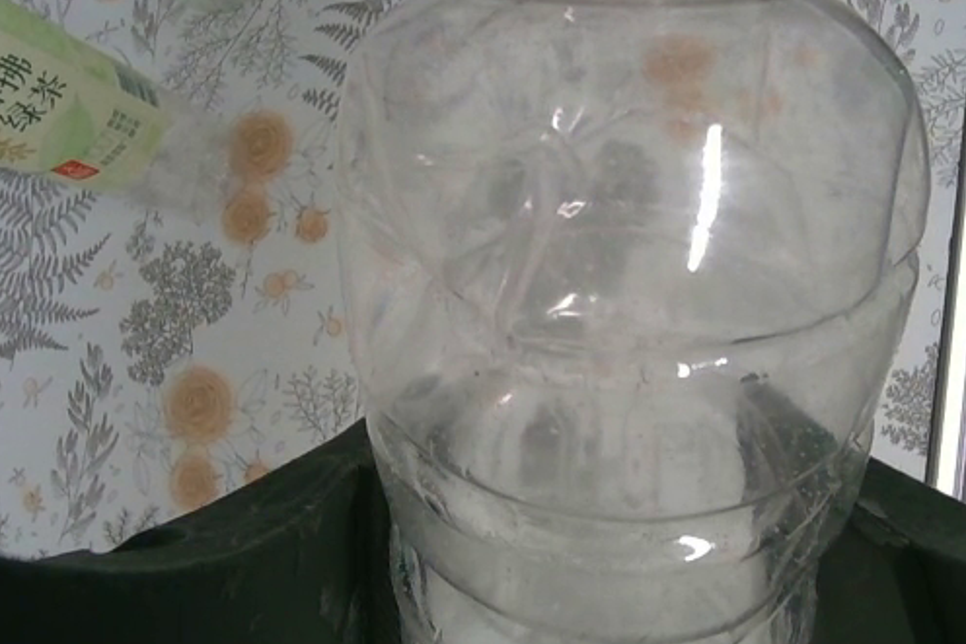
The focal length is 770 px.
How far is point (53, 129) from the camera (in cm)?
30.2
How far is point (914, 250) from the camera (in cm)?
37.5
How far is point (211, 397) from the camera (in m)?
0.415
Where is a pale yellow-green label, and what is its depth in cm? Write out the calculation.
Location: (65, 113)
Edge pixels: (15, 167), (78, 42)
Size in pixels = √((78 - 15)² + (167 - 42)²) = 140 px
Physical size ≈ 5.7 cm
Distance = focal length × physical size / size in pixels = 770 × 5.7 / 140 = 31.4 cm
